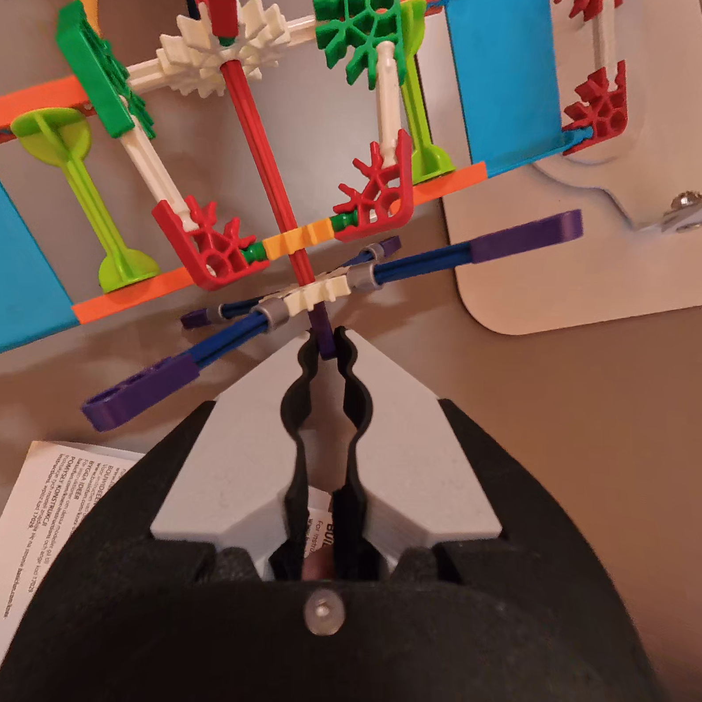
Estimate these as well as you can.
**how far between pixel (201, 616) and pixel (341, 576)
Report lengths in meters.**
About 0.138 meters

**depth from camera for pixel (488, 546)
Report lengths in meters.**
About 0.062 meters

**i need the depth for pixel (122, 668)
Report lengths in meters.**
About 0.040 meters

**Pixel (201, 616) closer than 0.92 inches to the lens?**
No

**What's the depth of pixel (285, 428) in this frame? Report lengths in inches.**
About 3.3 inches

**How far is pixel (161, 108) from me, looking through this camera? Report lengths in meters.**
About 0.183 meters

